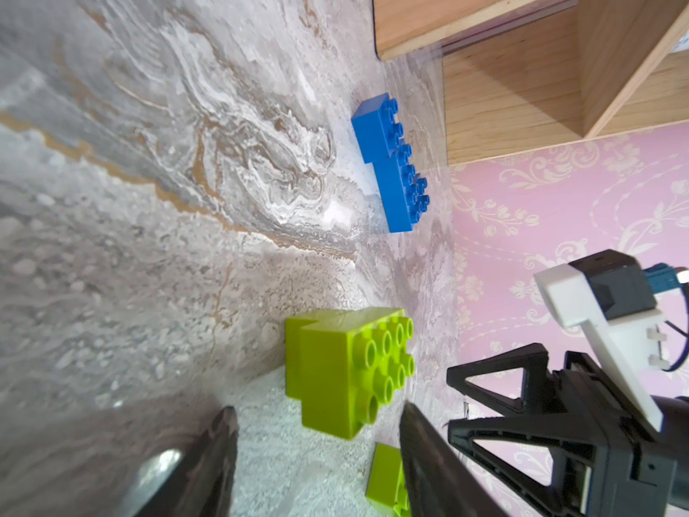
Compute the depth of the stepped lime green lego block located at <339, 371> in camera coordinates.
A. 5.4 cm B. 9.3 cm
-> B. 9.3 cm
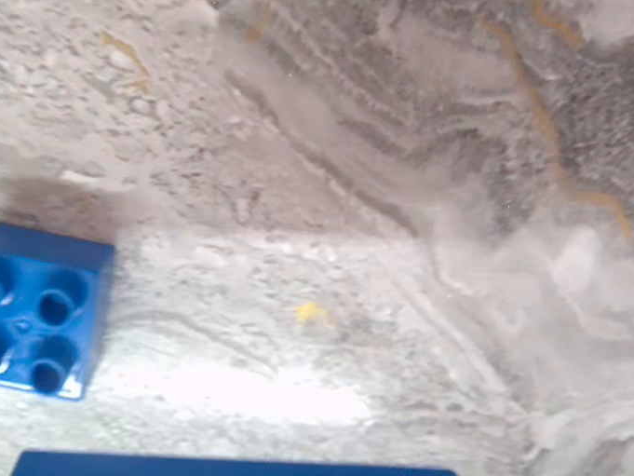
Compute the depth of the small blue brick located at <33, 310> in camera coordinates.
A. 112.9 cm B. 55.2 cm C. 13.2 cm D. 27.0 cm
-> C. 13.2 cm
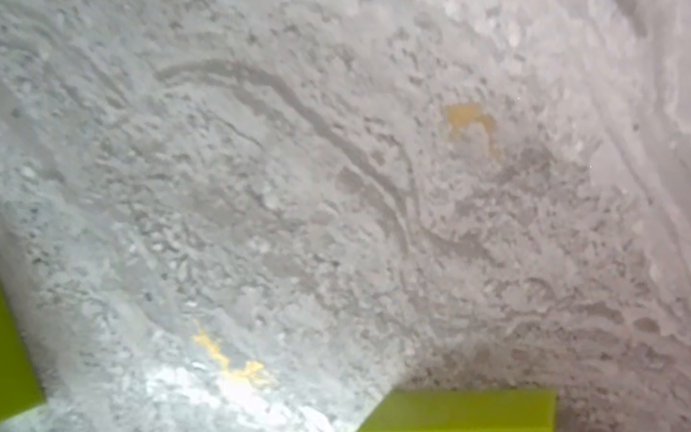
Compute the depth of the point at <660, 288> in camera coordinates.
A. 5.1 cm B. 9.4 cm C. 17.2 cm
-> B. 9.4 cm
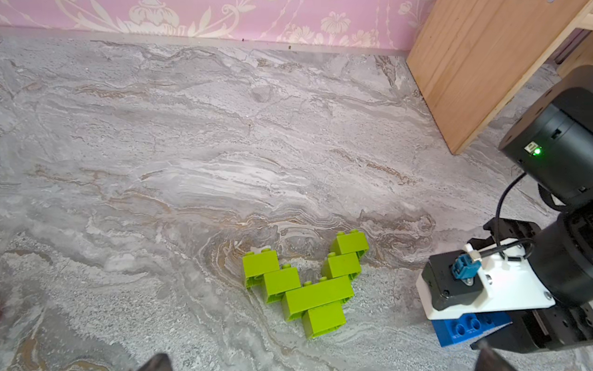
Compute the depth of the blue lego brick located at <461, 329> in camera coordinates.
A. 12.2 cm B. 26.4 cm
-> B. 26.4 cm
